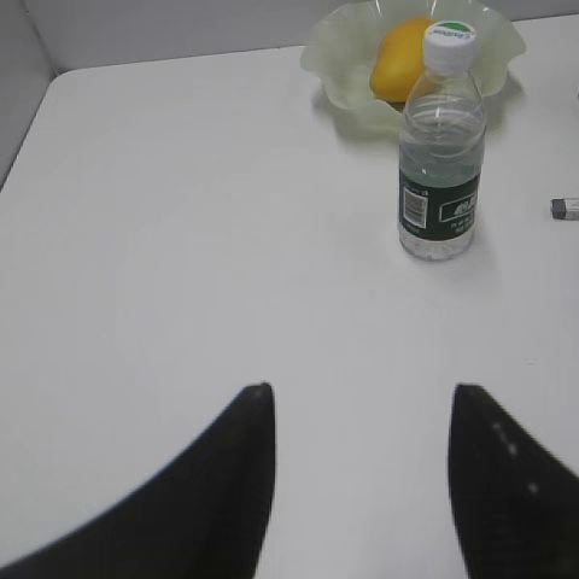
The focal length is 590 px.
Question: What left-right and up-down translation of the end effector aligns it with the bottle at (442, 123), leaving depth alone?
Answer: 0.054 m to the right, 0.028 m up.

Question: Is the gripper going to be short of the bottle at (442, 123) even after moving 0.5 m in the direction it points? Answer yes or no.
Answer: No.

